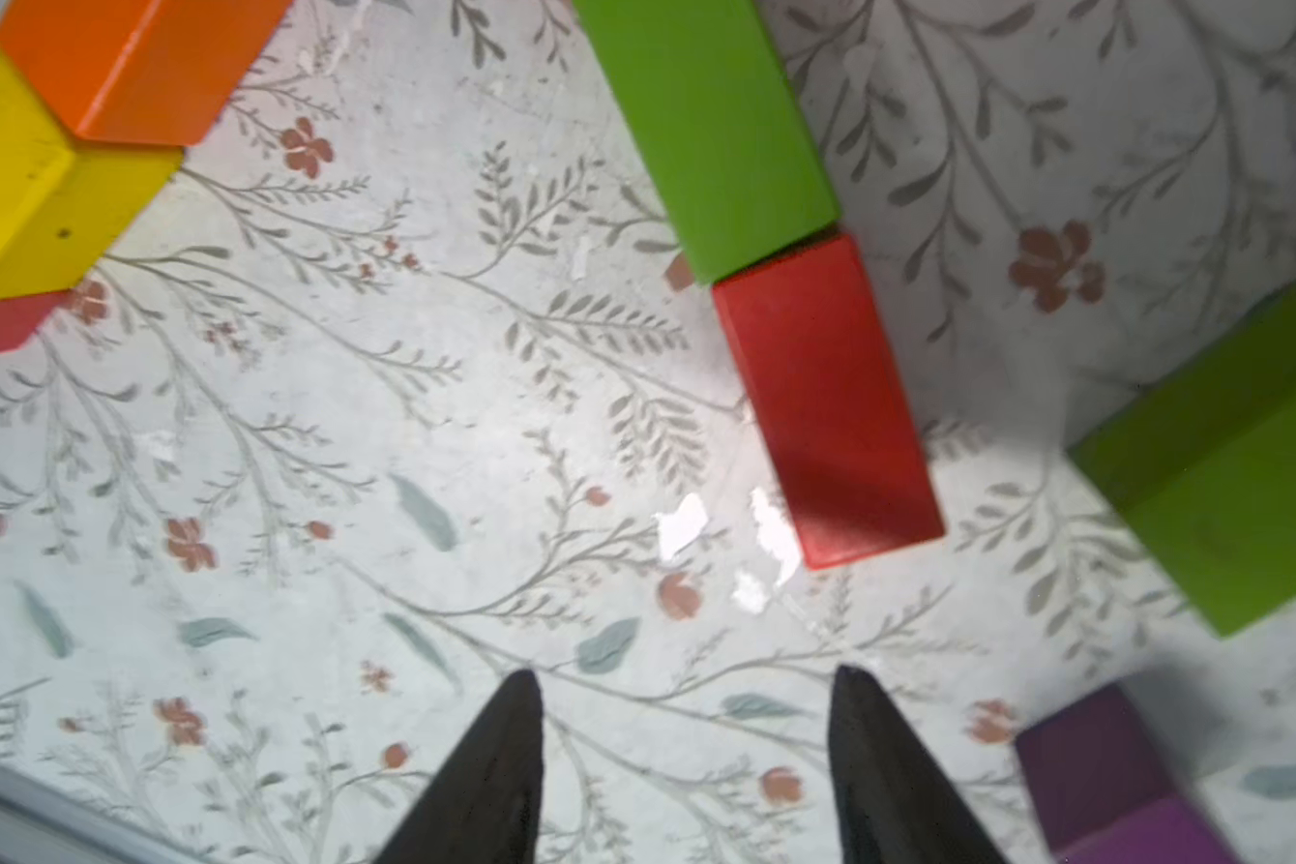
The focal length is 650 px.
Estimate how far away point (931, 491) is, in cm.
12.4
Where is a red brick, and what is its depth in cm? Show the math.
Pixel: (829, 396)
Edges: (779, 256), (881, 553)
Size in pixels = √((881 − 779)² + (553 − 256)²) = 314 px
Actual size ≈ 5.8 cm
Distance = focal length × actual size / size in pixels = 650 × 5.8 / 314 = 12.0 cm
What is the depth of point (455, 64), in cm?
15.4
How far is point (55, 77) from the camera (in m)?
0.141
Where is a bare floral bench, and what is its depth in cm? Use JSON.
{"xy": [302, 425], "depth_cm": 18.2}
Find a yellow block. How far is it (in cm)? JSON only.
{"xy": [12, 183], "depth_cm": 15.0}
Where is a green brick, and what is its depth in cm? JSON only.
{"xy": [698, 81], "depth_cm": 11.5}
